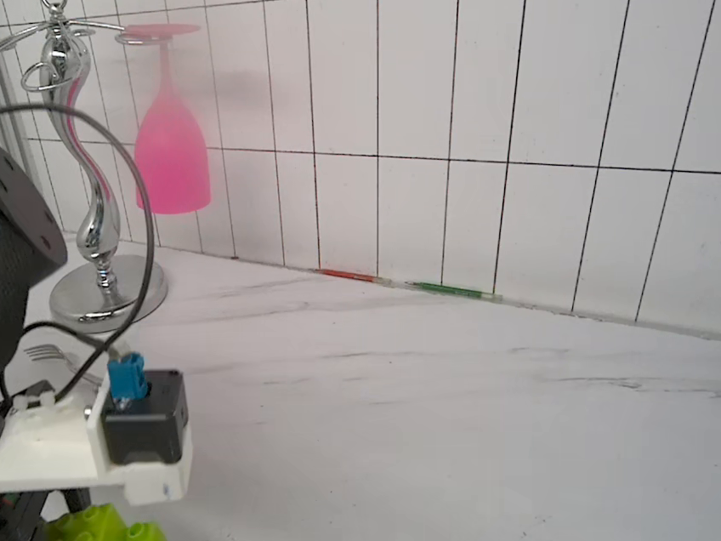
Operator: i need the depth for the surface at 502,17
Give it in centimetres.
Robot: Roughly 56.1 cm.
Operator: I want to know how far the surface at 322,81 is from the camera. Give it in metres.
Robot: The surface at 322,81 sits about 0.639 m away.
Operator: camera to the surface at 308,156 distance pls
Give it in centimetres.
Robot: Estimated at 68.6 cm.
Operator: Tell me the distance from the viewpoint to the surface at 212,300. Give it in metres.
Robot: The camera is 0.663 m from the surface at 212,300.
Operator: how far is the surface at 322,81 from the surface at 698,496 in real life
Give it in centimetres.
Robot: About 47.5 cm.
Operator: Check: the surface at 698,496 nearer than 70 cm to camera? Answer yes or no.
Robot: Yes.
